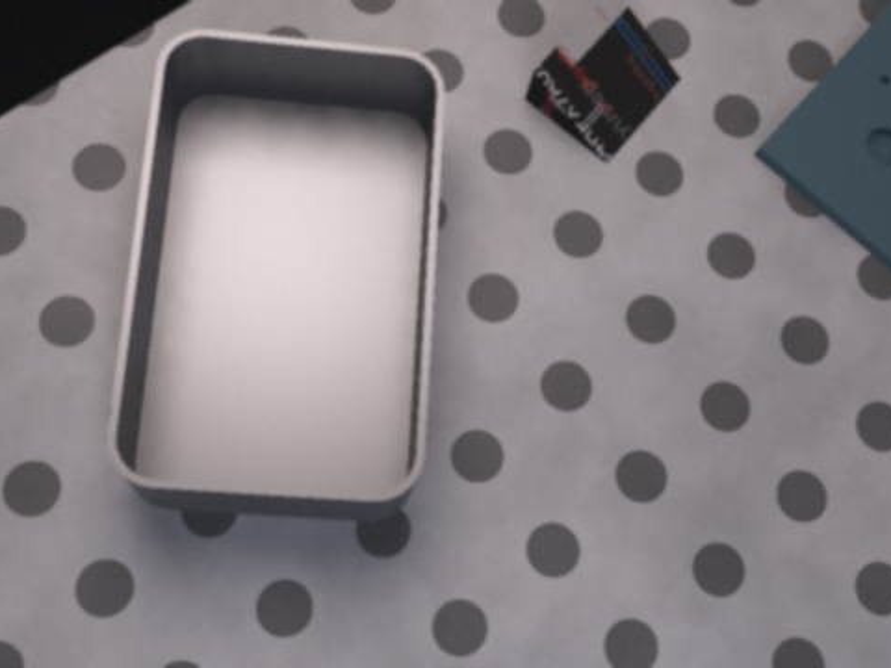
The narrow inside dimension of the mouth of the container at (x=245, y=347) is 11.0 centimetres.
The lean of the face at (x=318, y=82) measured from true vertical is 0 deg.
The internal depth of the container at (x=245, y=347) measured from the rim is 5.1 centimetres.
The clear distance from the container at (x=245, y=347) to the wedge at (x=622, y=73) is 4.8 centimetres.
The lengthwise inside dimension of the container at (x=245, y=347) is 18.2 centimetres.
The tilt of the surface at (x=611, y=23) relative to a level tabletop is 29 deg.
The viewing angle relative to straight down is 18 deg.
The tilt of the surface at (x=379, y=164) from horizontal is 0 deg.
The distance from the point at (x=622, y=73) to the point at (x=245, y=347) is 21.3 centimetres.
